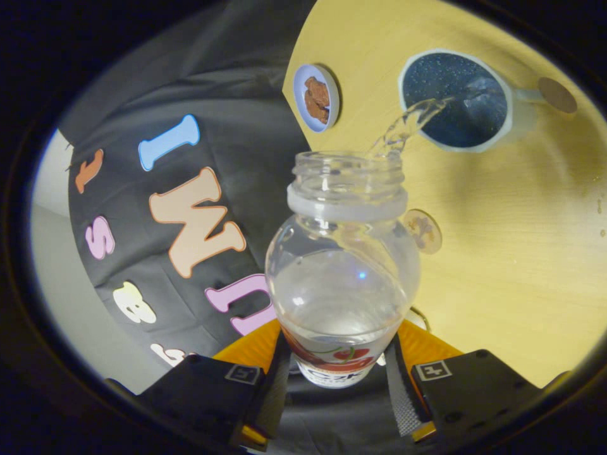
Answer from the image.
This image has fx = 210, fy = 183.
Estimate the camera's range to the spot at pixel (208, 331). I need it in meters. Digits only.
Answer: 0.714
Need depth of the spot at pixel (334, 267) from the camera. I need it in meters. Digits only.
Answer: 0.071
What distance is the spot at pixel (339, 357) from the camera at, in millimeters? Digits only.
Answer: 80
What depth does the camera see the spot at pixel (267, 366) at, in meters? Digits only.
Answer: 0.077
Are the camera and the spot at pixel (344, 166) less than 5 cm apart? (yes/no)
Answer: no
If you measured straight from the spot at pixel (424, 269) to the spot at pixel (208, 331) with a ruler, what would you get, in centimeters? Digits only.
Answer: 85.8
